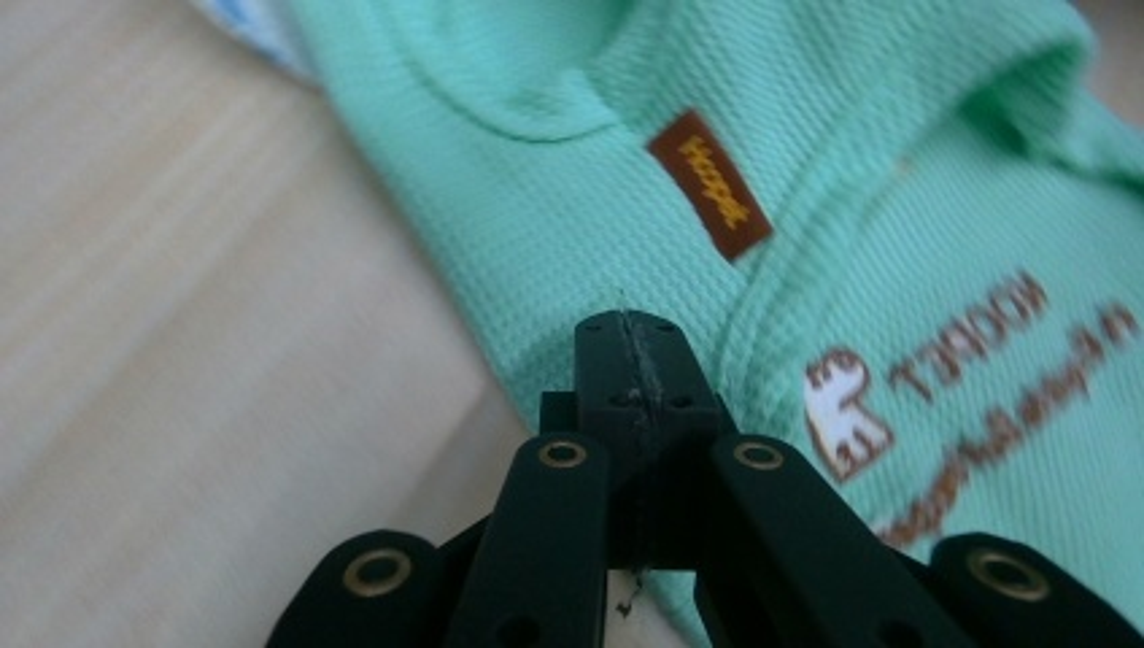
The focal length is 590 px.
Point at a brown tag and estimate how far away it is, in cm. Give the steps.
Pixel: (683, 147)
Opposite edges: (669, 124), (752, 244)
Size in pixels = sqrt((752 - 669)**2 + (244 - 124)**2) = 146 px
Physical size ~ 3.2 cm
Distance from the camera = focal length * physical size / size in pixels = 590 * 3.2 / 146 = 12.9 cm
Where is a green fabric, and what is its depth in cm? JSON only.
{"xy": [942, 171], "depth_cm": 13.9}
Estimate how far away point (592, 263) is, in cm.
11.9
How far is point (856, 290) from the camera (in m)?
0.13
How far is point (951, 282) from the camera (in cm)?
13.1
